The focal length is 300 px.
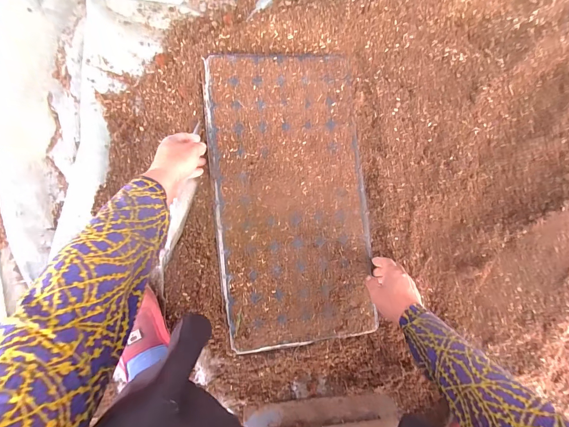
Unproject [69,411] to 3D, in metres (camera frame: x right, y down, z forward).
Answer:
(-0.136, 0.125, 0.189)

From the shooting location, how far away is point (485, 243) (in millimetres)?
564

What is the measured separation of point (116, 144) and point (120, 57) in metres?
0.158

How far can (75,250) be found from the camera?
0.267 metres

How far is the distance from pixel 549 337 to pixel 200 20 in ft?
2.881

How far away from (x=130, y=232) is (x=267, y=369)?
379mm

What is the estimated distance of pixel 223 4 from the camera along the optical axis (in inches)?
22.83

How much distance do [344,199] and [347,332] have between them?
0.803ft

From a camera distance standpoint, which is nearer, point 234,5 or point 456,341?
point 456,341

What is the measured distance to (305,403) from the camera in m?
0.557

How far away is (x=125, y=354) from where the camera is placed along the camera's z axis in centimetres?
45.4

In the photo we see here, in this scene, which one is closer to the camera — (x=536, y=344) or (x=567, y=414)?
(x=536, y=344)

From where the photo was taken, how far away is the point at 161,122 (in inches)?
21.65

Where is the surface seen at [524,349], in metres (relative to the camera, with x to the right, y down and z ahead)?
(0.451, 0.255, 0.550)

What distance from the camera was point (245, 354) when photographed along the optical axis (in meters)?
0.546

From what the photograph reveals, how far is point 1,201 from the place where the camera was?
486 millimetres

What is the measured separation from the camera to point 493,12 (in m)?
0.555

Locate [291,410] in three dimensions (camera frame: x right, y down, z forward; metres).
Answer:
(0.013, 0.367, 0.551)

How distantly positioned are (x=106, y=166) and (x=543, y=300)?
2.701 ft

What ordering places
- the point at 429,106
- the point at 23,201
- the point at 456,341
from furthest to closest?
the point at 429,106
the point at 23,201
the point at 456,341

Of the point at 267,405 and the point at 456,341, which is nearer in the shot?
the point at 456,341

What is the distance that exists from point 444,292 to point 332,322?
0.226 meters

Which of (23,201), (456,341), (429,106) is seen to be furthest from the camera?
(429,106)
